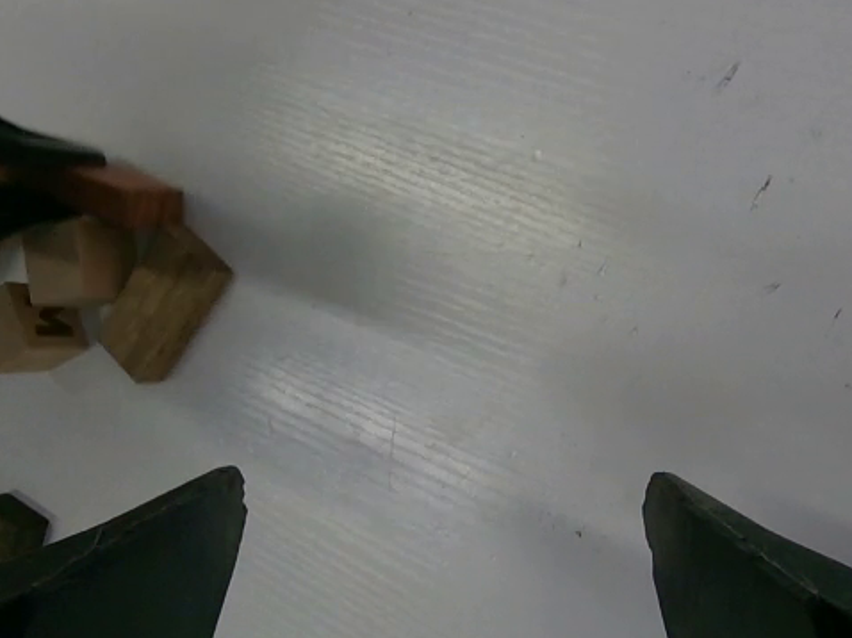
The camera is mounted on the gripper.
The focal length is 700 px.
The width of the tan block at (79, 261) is 0.041 m.
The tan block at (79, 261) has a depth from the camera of 0.266 m.
